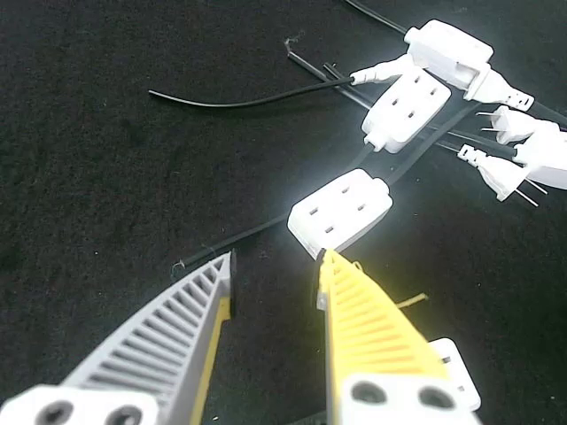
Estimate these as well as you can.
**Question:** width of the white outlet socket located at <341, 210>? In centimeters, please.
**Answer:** 3.1

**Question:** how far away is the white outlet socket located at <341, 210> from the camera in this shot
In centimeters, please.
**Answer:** 19.9

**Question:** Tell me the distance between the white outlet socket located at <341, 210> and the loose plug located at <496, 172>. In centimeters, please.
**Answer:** 10.4

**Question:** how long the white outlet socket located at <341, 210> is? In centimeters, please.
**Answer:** 5.6

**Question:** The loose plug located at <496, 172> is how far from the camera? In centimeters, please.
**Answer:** 23.5

